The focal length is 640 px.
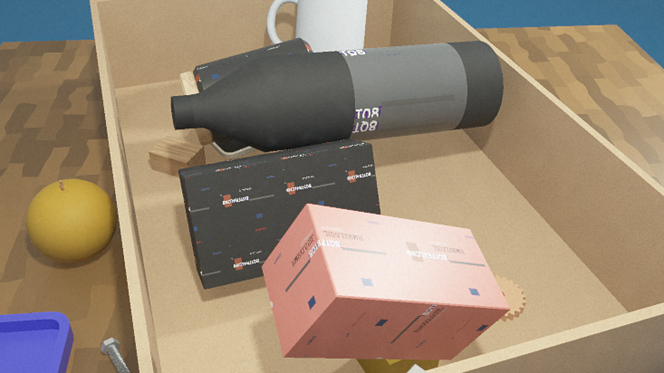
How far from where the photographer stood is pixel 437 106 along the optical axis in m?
0.607

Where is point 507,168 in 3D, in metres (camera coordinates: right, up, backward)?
(0.188, 0.019, -0.690)

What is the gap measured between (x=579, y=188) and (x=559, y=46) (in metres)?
0.442

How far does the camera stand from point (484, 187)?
2.237 feet

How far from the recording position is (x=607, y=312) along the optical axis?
0.552m

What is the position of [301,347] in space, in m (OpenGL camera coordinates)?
(-0.018, -0.096, -0.382)

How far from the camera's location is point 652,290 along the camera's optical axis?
52.1cm

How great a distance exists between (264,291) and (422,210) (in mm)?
189

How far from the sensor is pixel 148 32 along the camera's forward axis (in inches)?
31.25

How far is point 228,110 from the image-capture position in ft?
1.825

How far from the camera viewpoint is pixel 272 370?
19.54 inches

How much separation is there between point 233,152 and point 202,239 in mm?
208

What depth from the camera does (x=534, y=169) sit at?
2.110 ft

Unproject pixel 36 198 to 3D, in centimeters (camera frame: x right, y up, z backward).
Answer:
(-25.8, -1.1, -55.5)

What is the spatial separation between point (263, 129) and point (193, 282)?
5.88 inches

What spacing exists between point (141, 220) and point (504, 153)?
38.3 cm

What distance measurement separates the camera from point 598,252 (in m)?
0.575

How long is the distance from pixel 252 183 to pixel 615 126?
1.623 ft
